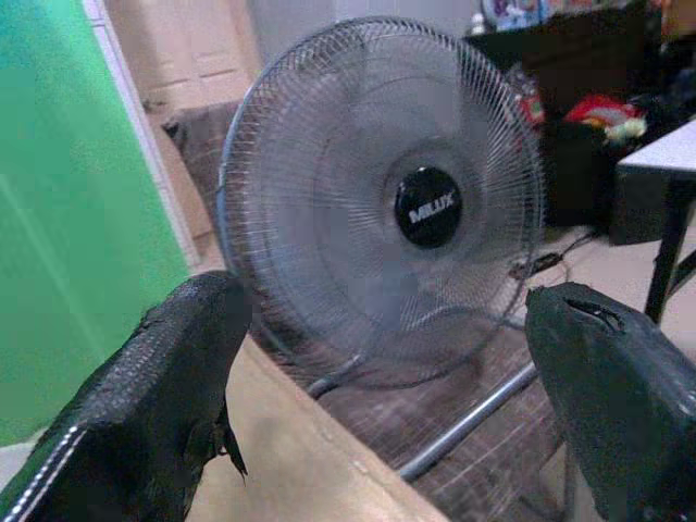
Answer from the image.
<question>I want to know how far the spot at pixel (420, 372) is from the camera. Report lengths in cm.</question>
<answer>The depth is 57.9 centimetres.</answer>
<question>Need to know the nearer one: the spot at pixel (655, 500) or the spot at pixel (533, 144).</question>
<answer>Pretty sure it's the spot at pixel (655, 500).</answer>
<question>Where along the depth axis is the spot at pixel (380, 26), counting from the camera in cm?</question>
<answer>I'd estimate 48.0 centimetres.</answer>
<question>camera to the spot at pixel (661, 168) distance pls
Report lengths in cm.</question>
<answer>It's 54.5 centimetres away.</answer>
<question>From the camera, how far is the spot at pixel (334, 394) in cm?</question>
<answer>Roughly 71.1 centimetres.</answer>
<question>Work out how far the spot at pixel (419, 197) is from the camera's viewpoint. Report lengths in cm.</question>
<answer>47.1 centimetres or so.</answer>
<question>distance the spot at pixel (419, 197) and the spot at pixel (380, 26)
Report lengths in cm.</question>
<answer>Straight line: 19.3 centimetres.</answer>
